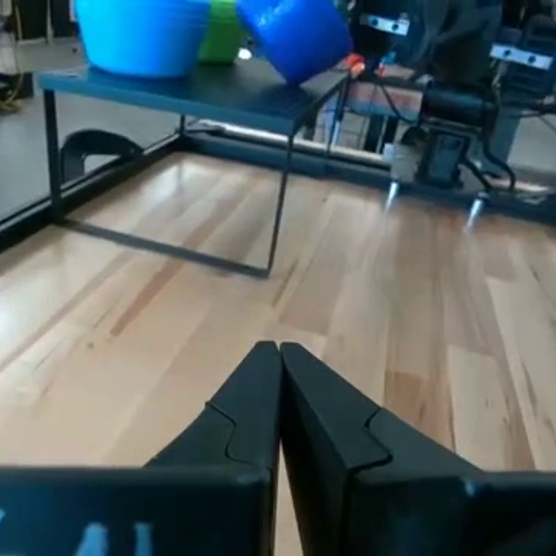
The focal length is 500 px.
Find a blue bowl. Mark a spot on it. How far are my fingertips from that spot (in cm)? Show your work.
Where the fingertips would meet: at (286, 370), depth ~ 11.0 cm
Blue bowl: at (141, 36), depth ~ 41.7 cm
Ahead = object depth - fingertip depth = 41.7 - 11.0 = 30.7 cm
Right of the fingertips ~ -9.3 cm
Down from the fingertips ~ -22.5 cm
Straight-line distance = sqrt(ahead**2 + right**2 + down**2) = sqrt(30.7**2 + (-9.3)**2 + (-22.5)**2) = 39.2 cm
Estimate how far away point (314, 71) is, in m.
0.476
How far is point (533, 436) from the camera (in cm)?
30.6
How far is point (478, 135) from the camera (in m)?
0.624
